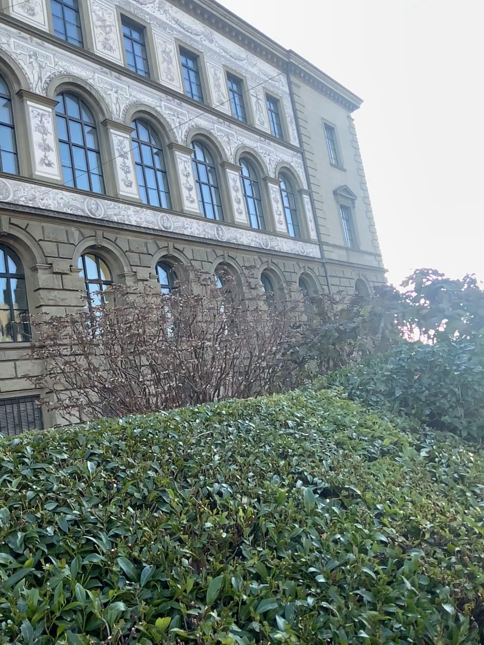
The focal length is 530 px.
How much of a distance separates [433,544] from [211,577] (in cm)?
90

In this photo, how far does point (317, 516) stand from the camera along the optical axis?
185 cm

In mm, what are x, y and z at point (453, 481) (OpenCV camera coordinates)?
(1010, 786, 2537)

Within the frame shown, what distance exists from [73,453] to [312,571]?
0.94 metres

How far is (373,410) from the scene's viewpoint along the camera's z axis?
3.40 m

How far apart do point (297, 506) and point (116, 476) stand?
646 mm

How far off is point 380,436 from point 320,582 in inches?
58.9

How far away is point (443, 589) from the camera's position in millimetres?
1624

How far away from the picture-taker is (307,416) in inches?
116

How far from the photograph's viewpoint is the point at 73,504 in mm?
1591

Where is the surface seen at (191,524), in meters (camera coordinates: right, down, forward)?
(-0.15, 0.65, 1.66)

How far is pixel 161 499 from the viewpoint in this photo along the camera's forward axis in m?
1.76

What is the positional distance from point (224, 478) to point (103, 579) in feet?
2.32

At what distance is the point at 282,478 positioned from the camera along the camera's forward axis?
2.09 m

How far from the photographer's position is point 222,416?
2.77 metres

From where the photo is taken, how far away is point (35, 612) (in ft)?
3.95

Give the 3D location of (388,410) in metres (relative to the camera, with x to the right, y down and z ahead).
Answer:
(0.96, 0.62, 3.47)
